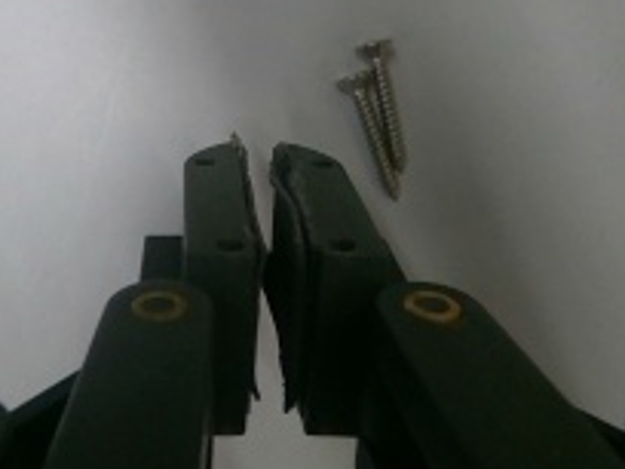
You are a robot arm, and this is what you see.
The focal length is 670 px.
- nearer to lens (the point at (29, 433) / the point at (424, 170)): The point at (29, 433).
- nearer to lens (the point at (353, 240) / the point at (543, 72)): The point at (353, 240).
- nearer to lens (the point at (381, 335) / the point at (87, 99)): The point at (381, 335).
- straight-line distance the point at (543, 72) to the point at (381, 335): 0.08 m.
- the point at (458, 255) camera distance: 0.13 m.
